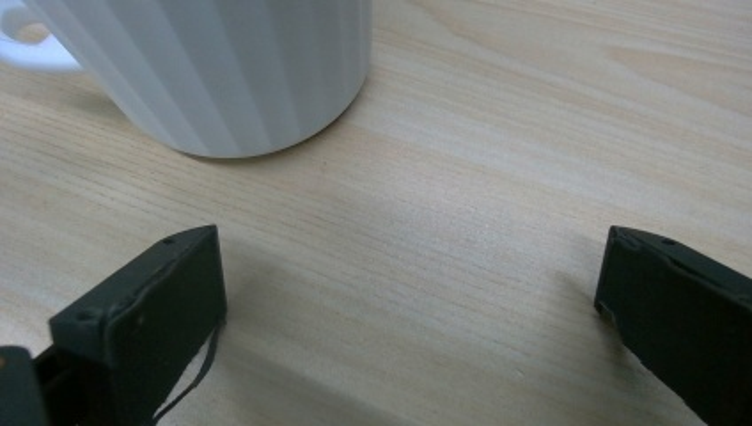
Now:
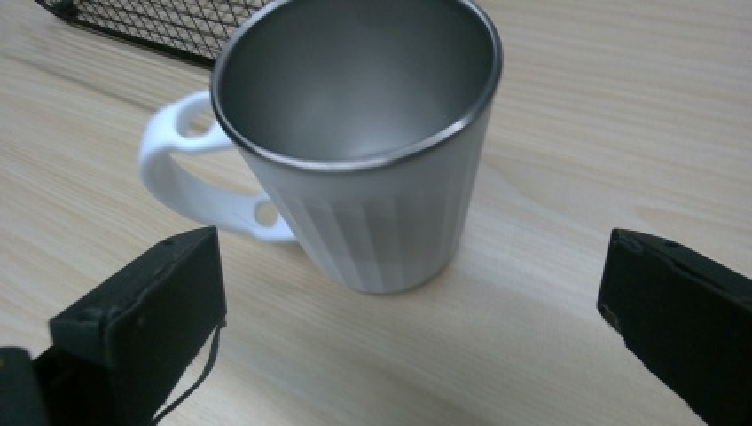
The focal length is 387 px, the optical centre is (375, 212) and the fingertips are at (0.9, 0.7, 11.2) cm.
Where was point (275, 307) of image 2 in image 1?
[70, 193]
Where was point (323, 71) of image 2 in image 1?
out of view
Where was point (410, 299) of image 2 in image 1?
[284, 166]
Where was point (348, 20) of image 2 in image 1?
out of view
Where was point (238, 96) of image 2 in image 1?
out of view
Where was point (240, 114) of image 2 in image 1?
out of view
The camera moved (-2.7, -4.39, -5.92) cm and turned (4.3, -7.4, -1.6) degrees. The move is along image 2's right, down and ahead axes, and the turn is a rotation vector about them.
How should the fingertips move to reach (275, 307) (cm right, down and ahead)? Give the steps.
Same point in image 1: (70, 193)
Lens distortion: small
Without the rotation = (70, 193) rotated by (-4.3, 7.4, 1.6) degrees = (144, 215)
Disparity in x = 144 - 275 = -131 px
Pixels from centre = 144 - 375 = -231 px
Depth = (focal length * move right - pixels from centre * move ahead) / disparity = (387 * (-2.7) - (-231) * (-5.92)) / (-131) = (-1044.9 - 1367.52) / (-131) = -2412.42 / (-131) = 18.4 cm
Right of the camera = (x - centre x) * depth / focal length = (275 - 375) * 18.4 / 387 = -4.8 cm
Down from the camera = (y - centre y) * depth / focal length = (307 - 212) * 18.4 / 387 = 4.5 cm
Offset = (right, down, depth) - fingertips = (-4.8, 4.5, 18.4) - (0.9, 0.7, 11.2) = (-5.7, 3.8, 7.2) cm
Between the fingers? no
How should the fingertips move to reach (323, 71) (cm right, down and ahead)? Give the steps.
Same point in image 1: out of view, so can't triangulate
Depth by eye ≈ 15.1 cm
Right of the camera = (x - centre x) * depth / focal length = (323 - 375) * 15.1 / 387 = -2.0 cm
Down from the camera = (y - centre y) * depth / focal length = (71 - 212) * 15.1 / 387 = -5.5 cm
Offset = (right, down, depth) - fingertips = (-2.0, -5.5, 15.1) - (0.9, 0.7, 11.2) = (-2.9, -6.2, 3.9) cm
Between the fingers? no
